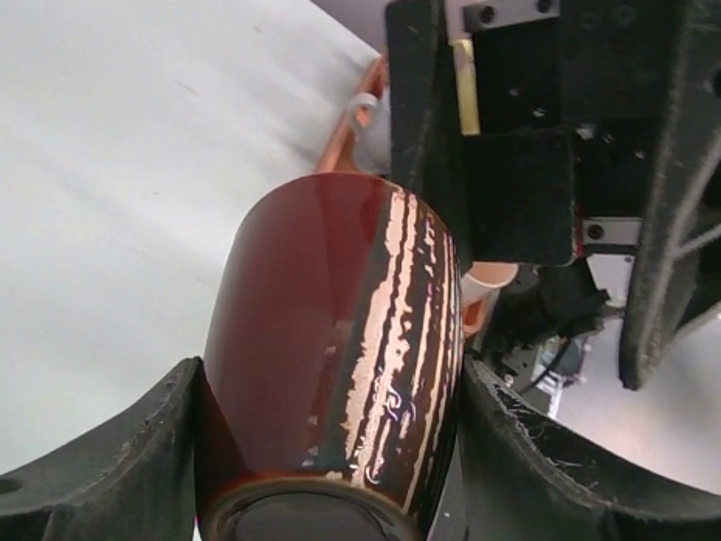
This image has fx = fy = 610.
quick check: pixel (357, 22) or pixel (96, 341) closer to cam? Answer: pixel (96, 341)
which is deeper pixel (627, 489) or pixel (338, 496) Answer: pixel (338, 496)
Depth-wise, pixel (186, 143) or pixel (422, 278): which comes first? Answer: pixel (422, 278)
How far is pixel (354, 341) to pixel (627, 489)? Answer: 0.060 m
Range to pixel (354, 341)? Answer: 0.119 m
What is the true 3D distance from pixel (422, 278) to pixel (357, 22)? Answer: 0.807 m
